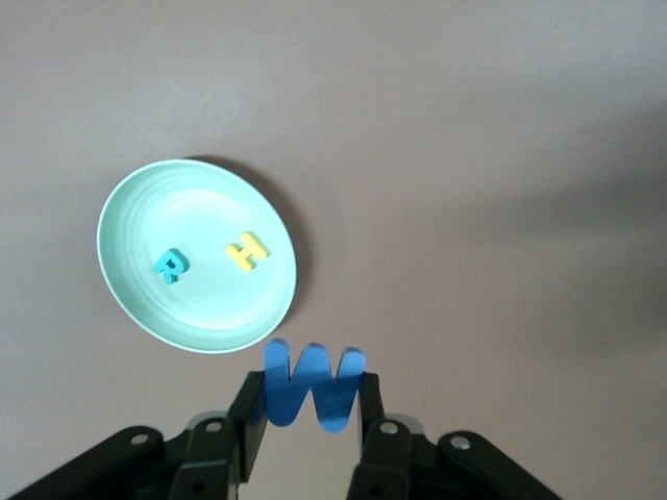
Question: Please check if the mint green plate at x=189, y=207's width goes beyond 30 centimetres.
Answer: no

